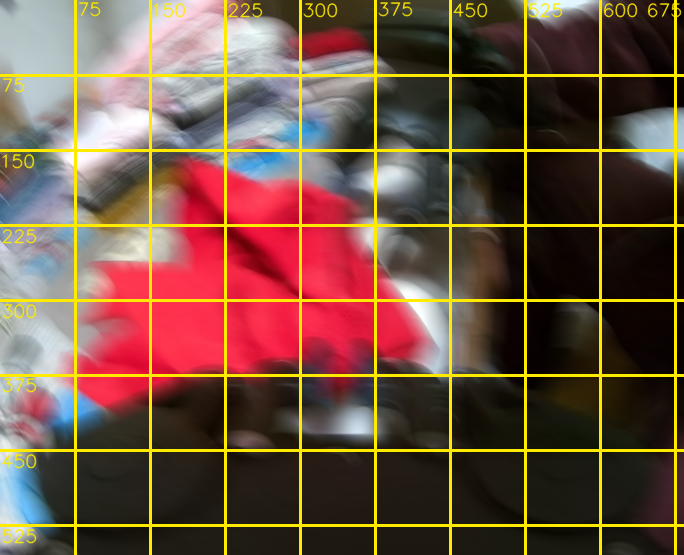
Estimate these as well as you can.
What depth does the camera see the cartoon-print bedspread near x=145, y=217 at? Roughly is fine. Estimated at 0.47 m.
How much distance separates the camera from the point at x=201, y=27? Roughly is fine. 0.75 m or so.
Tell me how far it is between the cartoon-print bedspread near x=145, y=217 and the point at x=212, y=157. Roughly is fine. About 0.20 m, straight-line.
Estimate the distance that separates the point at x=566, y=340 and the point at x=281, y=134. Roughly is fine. approx 0.79 m
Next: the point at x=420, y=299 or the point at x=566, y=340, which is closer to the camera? I'd say the point at x=420, y=299.
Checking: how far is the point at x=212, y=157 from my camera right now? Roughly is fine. Its depth is about 0.59 m.
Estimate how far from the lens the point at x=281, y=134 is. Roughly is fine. The point at x=281, y=134 sits about 0.58 m away.
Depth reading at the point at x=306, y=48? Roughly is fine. I'd estimate 0.48 m.
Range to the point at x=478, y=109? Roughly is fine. I'd say 0.19 m.
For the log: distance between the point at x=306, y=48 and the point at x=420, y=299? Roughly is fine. The distance is about 0.52 m.
